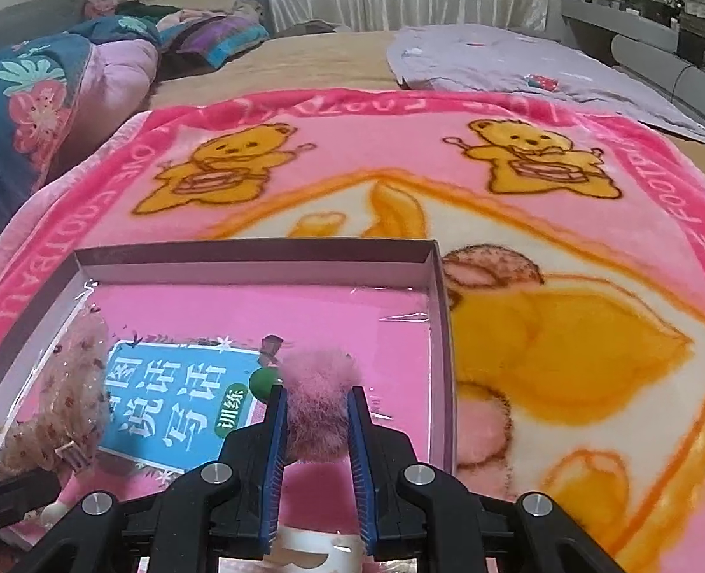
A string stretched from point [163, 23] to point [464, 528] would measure 197.2 centimeters.
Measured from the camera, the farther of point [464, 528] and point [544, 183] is point [544, 183].
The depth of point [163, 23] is 132.4 centimeters.
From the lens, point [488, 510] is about 7.1 centimeters away.
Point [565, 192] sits 35.1 centimeters from the camera.
